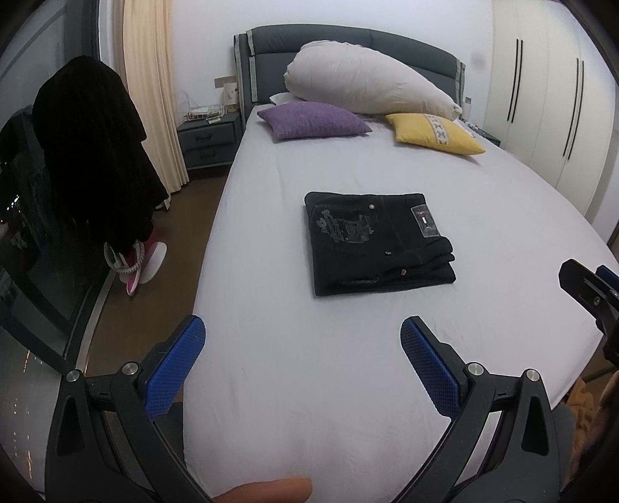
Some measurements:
Kindly provide the distance between the surface at (288, 438) and the surface at (208, 89).
Answer: Roughly 2.481 meters.
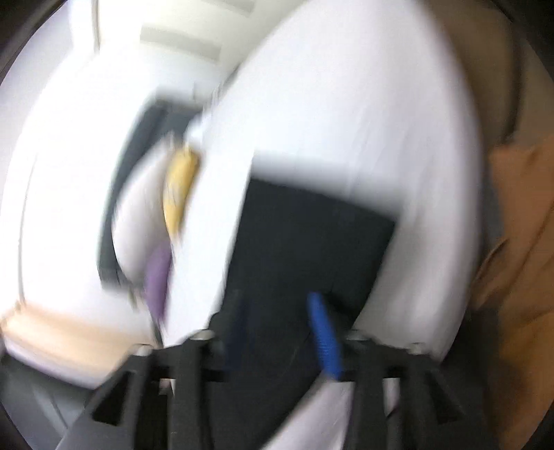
Kindly provide the distance between the surface at (154, 118) and the surface at (137, 80).
Answer: Roughly 0.768 meters.
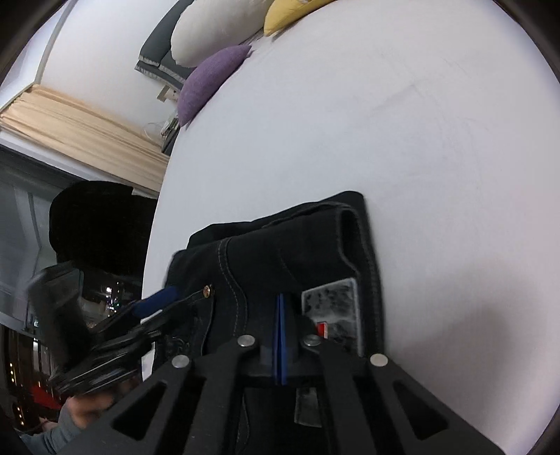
Kindly provide the distance between the surface at (162, 170) and the surface at (127, 104).
Answer: Roughly 0.962 meters.
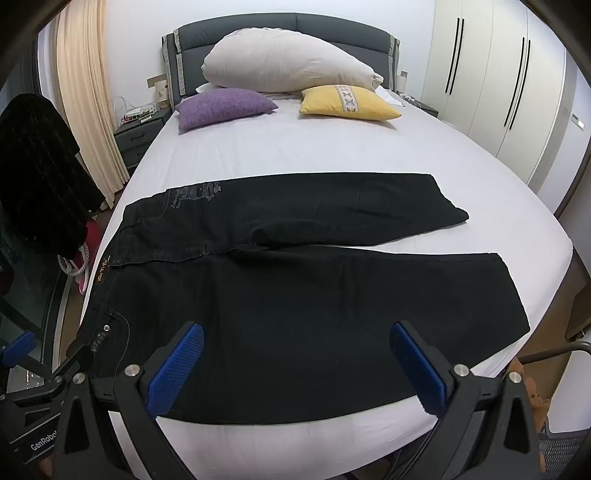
Kindly provide the distance between the surface at (345, 414) and the surface at (146, 100).
Answer: Roughly 2.527 meters.
